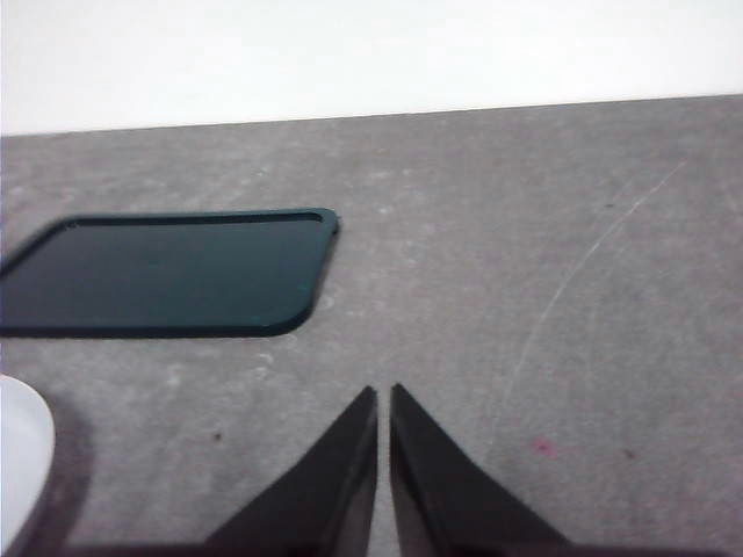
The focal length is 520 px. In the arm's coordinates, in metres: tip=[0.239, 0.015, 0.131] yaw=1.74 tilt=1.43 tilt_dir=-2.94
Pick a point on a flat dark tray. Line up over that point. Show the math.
Flat dark tray: pixel (163, 272)
Going straight down, the gripper lands: below the image
Offset right in the image ~ -0.181 m
Offset up in the image ~ 0.256 m
Image right, in the arm's axes = (cos(yaw), sin(yaw)) = (cos(1.74), sin(1.74)) = (-0.168, 0.986)
Image up, in the arm's axes = (-sin(yaw), cos(yaw)) = (-0.986, -0.168)
Move = offset right * image right + offset up * image up = -0.181 * (-0.168, 0.986) + 0.256 * (-0.986, -0.168) = (-0.222, -0.221) m
Target = tip + move = (0.239, 0.015) + (-0.222, -0.221) = (0.017, -0.206) m
Distance to move = sqrt((-0.222)**2 + (-0.221)**2) = 0.313 m
Already lined up (within 0.02 m)? 0.313 >= 0.02, so no
